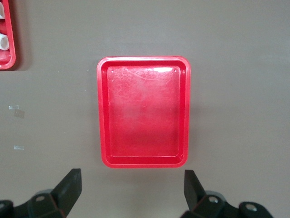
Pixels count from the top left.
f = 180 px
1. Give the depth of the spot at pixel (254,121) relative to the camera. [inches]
around 21.5 in
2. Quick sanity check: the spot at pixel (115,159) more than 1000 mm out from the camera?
no
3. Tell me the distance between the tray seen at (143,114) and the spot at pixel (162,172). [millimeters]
around 206 mm
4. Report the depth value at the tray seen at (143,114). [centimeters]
around 54.2 cm
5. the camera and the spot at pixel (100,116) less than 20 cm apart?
no
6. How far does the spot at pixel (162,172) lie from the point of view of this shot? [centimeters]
around 57.6 cm
